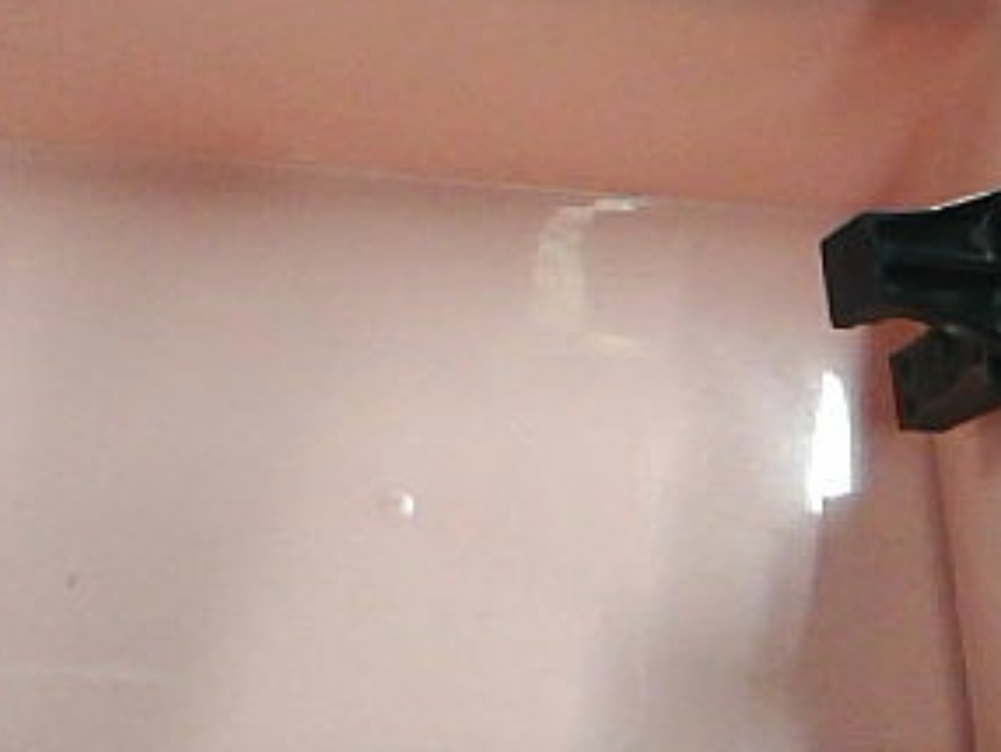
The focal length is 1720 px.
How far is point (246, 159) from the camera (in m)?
0.53
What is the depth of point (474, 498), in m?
0.46
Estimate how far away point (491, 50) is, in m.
0.49
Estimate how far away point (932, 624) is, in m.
0.45
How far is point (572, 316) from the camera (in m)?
0.50
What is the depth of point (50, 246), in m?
0.50
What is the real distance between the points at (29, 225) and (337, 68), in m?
0.10
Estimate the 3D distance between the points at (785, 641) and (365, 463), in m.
0.12
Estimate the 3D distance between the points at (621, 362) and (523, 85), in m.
0.08
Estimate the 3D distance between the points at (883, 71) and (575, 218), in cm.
10.4
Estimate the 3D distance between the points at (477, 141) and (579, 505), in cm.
11.6
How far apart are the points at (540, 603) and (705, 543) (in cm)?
4.7
